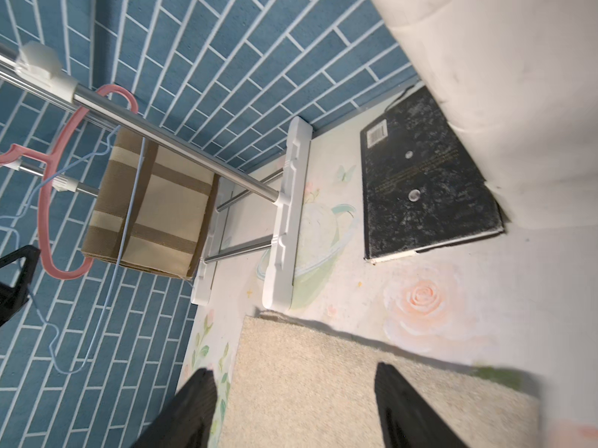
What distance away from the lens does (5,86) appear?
574 mm

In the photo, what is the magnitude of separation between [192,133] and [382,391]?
2.407ft

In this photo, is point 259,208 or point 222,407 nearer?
point 222,407

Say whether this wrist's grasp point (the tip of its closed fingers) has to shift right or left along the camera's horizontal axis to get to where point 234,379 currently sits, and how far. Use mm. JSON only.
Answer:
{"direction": "left", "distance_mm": 120}

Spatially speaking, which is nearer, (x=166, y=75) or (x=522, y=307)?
(x=522, y=307)

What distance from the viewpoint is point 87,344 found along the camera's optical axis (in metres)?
0.622

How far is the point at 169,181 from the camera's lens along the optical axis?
0.598 metres

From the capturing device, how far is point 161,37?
0.438 m

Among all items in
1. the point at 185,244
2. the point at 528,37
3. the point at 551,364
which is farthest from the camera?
the point at 185,244

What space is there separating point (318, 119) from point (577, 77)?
477 mm

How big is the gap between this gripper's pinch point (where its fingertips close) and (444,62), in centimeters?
14.4

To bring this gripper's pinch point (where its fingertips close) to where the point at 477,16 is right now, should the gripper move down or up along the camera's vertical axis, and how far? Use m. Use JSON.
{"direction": "up", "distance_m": 0.128}

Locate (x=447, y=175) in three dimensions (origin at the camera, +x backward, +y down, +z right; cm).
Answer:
(-30.1, -5.2, 17.1)

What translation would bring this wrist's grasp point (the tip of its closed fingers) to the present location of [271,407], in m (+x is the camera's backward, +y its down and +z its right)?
(-0.288, 0.212, -0.040)

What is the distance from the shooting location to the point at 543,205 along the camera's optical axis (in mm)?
205

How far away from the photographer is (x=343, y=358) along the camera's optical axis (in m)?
0.327

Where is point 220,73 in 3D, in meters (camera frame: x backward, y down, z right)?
(-0.491, -0.271, -0.154)

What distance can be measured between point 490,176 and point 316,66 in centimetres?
35.2

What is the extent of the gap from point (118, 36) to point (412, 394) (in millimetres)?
631

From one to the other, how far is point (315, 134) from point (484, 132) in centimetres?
46.2

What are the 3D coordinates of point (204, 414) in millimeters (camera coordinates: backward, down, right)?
(-81, 59, -32)

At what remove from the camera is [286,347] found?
40.3 cm

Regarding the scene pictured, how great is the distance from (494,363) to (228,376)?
1.563 feet

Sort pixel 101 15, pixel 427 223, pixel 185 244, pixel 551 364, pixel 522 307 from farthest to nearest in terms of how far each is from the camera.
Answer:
1. pixel 185 244
2. pixel 101 15
3. pixel 427 223
4. pixel 522 307
5. pixel 551 364

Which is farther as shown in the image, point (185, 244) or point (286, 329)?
point (185, 244)

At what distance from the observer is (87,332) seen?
624 mm

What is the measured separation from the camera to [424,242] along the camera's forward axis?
29.6 centimetres
